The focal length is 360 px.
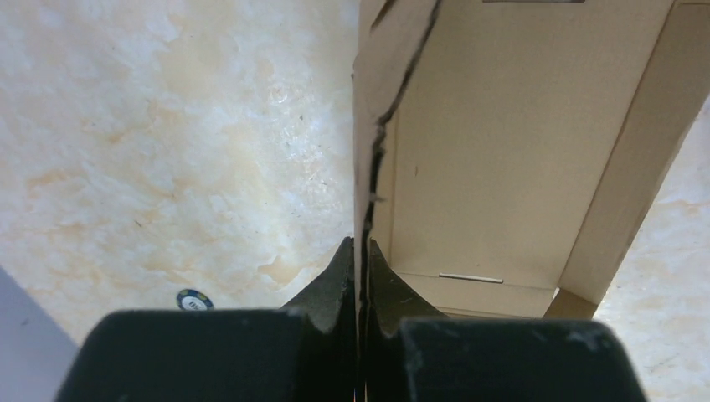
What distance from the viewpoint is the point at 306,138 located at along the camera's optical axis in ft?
0.828

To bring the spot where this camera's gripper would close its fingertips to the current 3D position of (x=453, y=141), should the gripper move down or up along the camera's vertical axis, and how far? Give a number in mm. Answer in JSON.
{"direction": "up", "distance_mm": 57}

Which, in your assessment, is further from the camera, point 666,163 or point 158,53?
point 158,53

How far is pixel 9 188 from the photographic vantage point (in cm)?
33.0

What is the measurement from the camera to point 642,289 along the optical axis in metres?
0.267

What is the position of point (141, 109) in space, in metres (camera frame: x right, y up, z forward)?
(-0.162, 0.068, 0.264)

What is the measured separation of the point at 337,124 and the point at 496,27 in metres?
0.110

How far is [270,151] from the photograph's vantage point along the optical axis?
263 mm

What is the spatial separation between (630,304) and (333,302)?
29.4cm

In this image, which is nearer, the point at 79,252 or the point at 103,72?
the point at 103,72

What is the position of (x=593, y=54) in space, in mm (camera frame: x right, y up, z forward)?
(124, 79, 192)

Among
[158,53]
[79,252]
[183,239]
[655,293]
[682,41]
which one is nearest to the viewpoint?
[682,41]

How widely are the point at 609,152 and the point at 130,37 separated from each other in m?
0.315

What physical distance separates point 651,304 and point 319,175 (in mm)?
271

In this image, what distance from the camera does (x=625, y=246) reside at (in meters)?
0.227

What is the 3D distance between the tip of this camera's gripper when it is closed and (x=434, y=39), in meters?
0.127

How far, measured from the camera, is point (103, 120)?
0.274 m

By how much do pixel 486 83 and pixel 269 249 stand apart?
214mm

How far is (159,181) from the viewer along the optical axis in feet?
0.966

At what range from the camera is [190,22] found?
0.226m

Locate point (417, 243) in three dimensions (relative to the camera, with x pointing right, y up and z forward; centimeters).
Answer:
(4.3, -3.2, 27.4)

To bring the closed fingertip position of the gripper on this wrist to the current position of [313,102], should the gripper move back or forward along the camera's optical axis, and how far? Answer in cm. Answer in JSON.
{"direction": "forward", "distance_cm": 9.0}

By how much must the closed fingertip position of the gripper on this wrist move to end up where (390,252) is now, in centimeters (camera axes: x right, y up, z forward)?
(2.3, -2.1, 13.2)

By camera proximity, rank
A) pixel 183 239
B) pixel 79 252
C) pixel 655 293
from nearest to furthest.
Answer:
1. pixel 655 293
2. pixel 183 239
3. pixel 79 252

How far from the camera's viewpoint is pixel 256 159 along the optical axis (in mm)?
269

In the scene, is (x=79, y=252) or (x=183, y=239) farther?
(x=79, y=252)

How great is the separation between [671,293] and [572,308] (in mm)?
74
